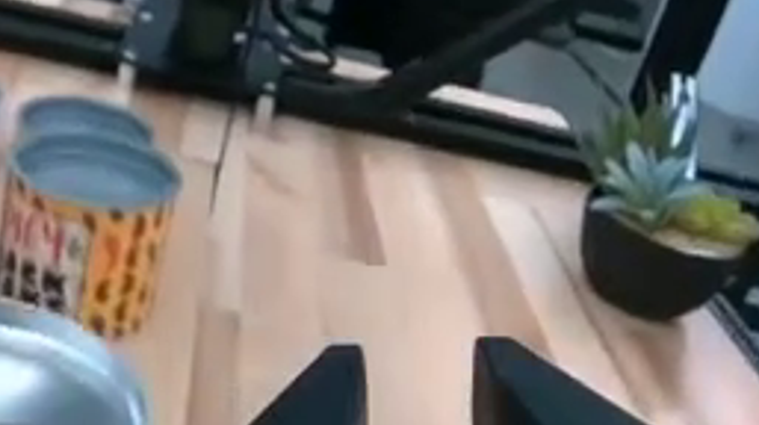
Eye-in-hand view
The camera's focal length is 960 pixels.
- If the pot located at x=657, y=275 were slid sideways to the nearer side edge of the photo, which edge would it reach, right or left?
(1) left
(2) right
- 2
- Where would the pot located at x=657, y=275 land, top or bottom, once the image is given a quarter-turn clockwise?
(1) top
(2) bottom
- 2
